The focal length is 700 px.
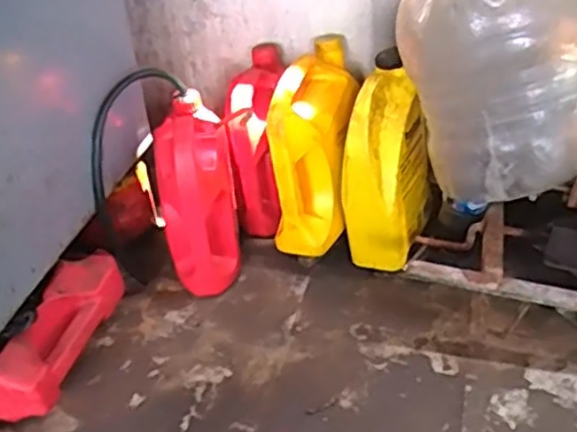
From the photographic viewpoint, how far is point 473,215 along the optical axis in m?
1.10

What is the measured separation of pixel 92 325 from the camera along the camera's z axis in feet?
3.40

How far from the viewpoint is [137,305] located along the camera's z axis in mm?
1156

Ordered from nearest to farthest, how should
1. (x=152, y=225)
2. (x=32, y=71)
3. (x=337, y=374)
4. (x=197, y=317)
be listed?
(x=32, y=71)
(x=337, y=374)
(x=197, y=317)
(x=152, y=225)

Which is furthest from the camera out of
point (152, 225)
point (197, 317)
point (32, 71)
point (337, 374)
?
point (152, 225)

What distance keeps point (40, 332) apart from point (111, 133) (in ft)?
1.03

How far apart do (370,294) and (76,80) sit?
558mm

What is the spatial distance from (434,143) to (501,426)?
38.2 cm

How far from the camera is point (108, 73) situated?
1.04m

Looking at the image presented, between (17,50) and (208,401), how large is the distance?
538mm

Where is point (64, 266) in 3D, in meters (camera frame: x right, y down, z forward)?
(-0.349, 0.079, 1.081)

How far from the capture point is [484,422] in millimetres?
933

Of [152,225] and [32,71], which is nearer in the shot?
[32,71]

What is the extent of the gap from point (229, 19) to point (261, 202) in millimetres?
317

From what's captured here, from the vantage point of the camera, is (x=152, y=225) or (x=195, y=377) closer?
(x=195, y=377)

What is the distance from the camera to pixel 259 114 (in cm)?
114.1

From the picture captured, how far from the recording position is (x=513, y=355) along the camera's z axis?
1.02 metres

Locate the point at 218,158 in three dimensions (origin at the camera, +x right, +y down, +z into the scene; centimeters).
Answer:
(-10.9, -8.9, 109.3)

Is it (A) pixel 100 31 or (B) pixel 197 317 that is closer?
(A) pixel 100 31

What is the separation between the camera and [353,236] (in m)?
1.15

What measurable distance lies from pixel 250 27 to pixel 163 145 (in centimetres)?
28.2

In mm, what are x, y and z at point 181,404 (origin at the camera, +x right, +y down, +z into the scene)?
(-152, 267, 991)

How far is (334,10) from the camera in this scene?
1.13 metres
